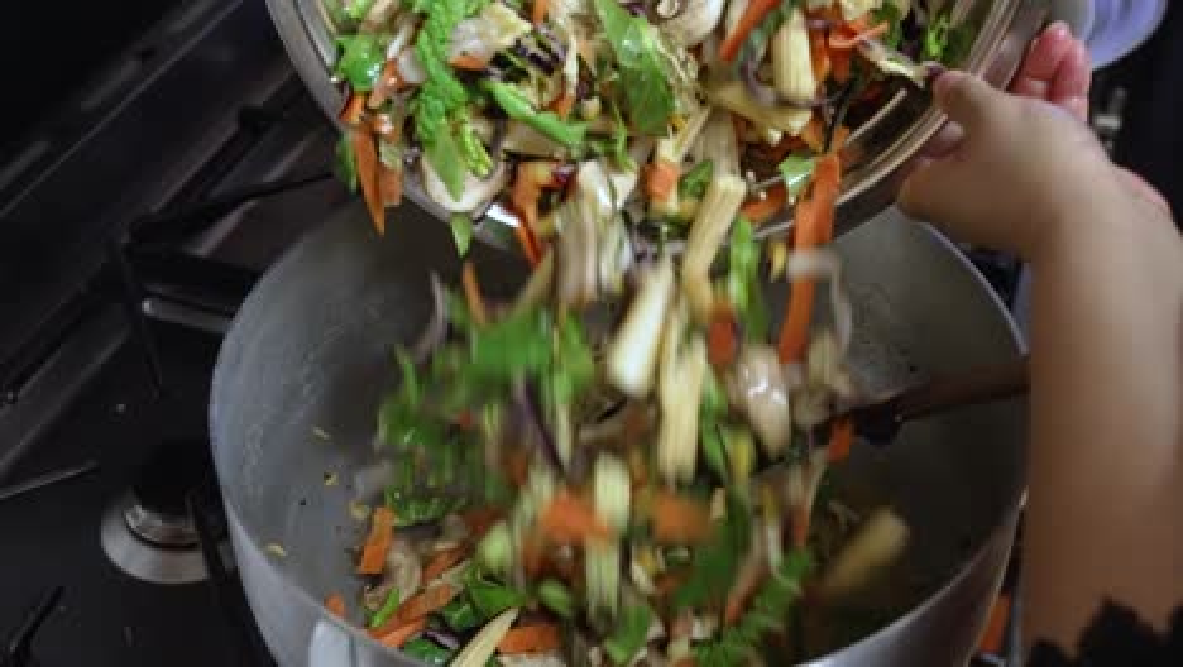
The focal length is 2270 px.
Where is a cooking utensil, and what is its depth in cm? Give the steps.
Pixel: (939, 397)
Endpoints: (840, 418), (1027, 370)
Span in pixels = sqrt((1027 - 840)^2 + (418 - 370)^2) = 193 px
True span: about 8.2 cm
Depth = focal length * true span / span in pixels = 2270 * 8.2 / 193 = 96.4 cm
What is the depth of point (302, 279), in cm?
106.9
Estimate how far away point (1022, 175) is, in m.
0.901
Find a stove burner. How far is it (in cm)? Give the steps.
Pixel: (150, 544)
Endpoints: (104, 519), (206, 574)
Span in pixels = sqrt((206 - 104)^2 + (574 - 519)^2) = 116 px
True span: about 5.5 cm
Depth = focal length * true span / span in pixels = 2270 * 5.5 / 116 = 107.6 cm
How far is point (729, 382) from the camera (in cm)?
98.7
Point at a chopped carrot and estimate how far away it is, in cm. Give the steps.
Pixel: (802, 241)
Endpoints: (787, 362), (830, 155)
Span in pixels = sqrt((830 - 787)^2 + (362 - 155)^2) = 211 px
True span: about 9.4 cm
Depth = focal length * true span / span in pixels = 2270 * 9.4 / 211 = 101.1 cm
